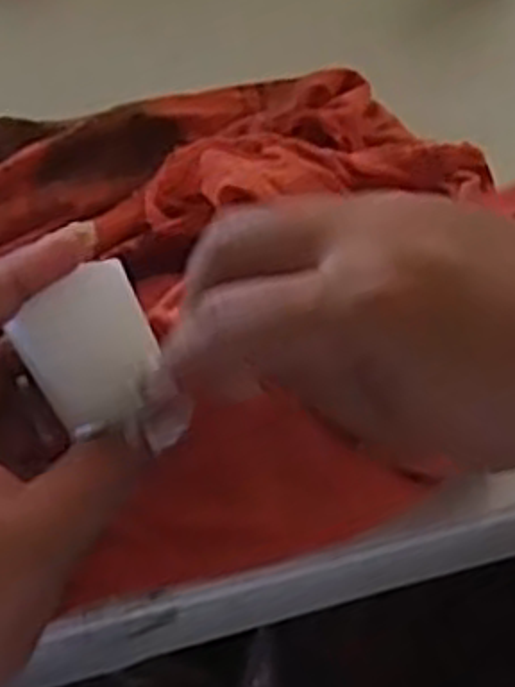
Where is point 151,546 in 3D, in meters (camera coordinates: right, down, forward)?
(-0.032, 0.061, 0.344)

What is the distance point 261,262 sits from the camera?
281mm

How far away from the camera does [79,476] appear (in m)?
0.30

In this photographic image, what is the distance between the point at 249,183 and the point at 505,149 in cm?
12.9

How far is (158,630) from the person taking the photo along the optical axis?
358 millimetres

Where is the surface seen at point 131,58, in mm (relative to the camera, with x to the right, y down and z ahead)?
(-54, -124, 493)

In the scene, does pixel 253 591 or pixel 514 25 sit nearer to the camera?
pixel 253 591

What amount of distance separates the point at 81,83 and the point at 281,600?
241 mm

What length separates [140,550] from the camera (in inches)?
13.54

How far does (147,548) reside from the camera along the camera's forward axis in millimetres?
344

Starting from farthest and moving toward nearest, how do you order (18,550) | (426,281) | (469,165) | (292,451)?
(469,165) > (292,451) > (18,550) > (426,281)

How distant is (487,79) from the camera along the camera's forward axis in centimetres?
47.7

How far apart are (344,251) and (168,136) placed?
18.1 cm

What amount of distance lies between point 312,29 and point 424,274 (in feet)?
0.87

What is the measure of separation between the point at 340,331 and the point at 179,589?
0.401ft

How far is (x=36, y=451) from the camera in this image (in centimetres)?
35.2

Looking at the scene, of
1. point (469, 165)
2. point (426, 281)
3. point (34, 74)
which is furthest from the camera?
point (34, 74)

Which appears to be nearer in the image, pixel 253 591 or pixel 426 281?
pixel 426 281

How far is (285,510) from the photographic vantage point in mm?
345

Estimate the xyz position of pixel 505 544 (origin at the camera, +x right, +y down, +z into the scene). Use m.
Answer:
(0.081, 0.066, 0.368)

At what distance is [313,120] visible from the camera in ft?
1.38

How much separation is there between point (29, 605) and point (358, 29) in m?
0.30
